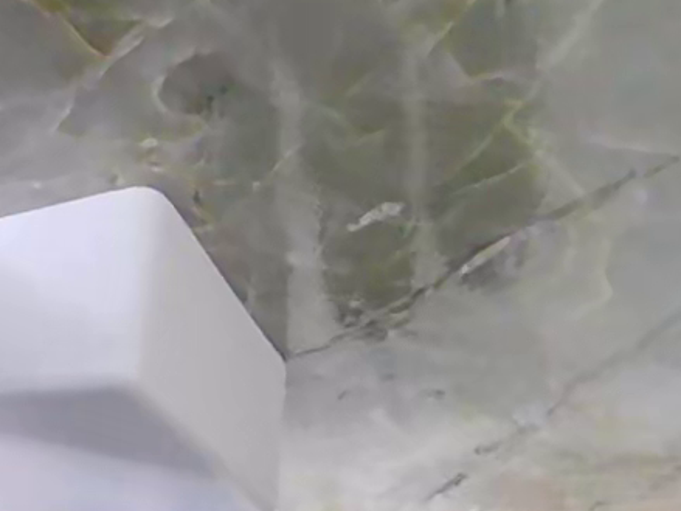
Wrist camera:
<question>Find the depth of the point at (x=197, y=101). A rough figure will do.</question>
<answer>Its depth is about 4 in.</answer>
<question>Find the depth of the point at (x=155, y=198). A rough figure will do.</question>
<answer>Its depth is about 5 in.</answer>
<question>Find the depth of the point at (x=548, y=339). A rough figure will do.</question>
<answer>Its depth is about 6 in.</answer>
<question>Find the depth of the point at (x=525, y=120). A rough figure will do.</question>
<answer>Its depth is about 4 in.</answer>
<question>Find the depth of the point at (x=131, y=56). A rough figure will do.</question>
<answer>Its depth is about 4 in.</answer>
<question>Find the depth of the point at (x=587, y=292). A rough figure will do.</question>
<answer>Its depth is about 5 in.</answer>
